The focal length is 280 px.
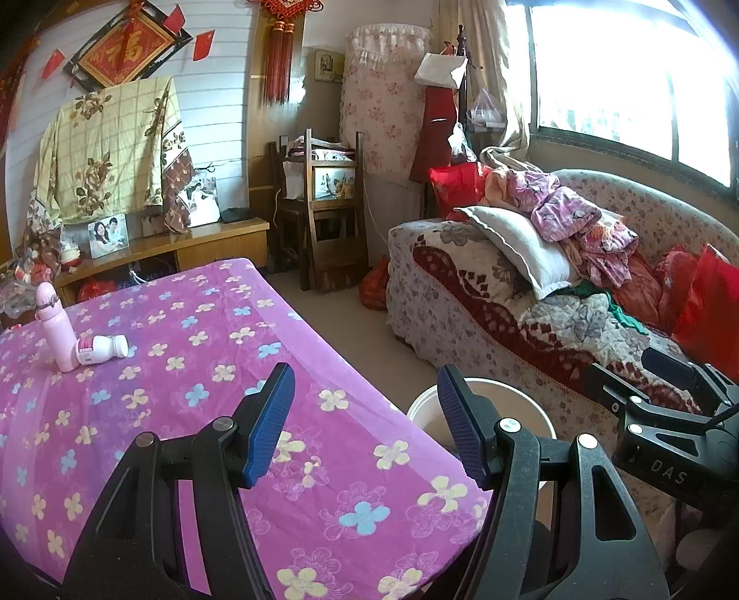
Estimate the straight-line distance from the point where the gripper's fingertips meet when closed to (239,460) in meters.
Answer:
0.075

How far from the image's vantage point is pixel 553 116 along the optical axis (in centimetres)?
122.1

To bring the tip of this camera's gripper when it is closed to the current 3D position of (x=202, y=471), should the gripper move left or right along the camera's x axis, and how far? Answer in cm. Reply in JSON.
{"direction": "left", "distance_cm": 4.2}

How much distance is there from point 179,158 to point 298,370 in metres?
1.439

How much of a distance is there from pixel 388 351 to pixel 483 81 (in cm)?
161.0

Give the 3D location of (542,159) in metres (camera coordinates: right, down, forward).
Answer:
(0.974, -0.784, 1.202)

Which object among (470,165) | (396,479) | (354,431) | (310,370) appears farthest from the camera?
(470,165)

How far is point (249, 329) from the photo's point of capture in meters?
0.477

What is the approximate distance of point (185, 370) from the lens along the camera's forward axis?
1.191ft

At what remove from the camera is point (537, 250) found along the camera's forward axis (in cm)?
69.6

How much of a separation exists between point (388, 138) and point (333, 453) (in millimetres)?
1739

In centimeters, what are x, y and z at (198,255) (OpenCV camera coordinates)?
(-87.2, -24.3, 128.6)

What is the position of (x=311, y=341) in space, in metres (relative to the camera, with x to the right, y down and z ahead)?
(-0.089, 0.066, 0.457)

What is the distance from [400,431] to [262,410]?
0.843 feet

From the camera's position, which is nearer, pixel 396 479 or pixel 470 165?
pixel 396 479

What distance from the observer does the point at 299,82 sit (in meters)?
1.480

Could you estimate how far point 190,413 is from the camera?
29.4 cm

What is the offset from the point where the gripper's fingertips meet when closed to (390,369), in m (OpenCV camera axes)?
(0.096, 0.225, 0.931)

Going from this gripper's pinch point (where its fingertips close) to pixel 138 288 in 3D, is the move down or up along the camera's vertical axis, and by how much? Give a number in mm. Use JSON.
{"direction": "up", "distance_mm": 73}

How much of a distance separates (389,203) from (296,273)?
75.8 cm

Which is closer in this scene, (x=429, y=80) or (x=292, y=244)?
(x=429, y=80)

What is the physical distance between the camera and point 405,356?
3.707 feet

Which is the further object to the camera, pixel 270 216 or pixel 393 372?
pixel 270 216

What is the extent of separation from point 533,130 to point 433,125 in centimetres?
65.2

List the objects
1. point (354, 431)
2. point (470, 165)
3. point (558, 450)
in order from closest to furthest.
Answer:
point (558, 450)
point (354, 431)
point (470, 165)

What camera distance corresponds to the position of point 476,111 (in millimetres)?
1223

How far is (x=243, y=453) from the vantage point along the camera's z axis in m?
0.066
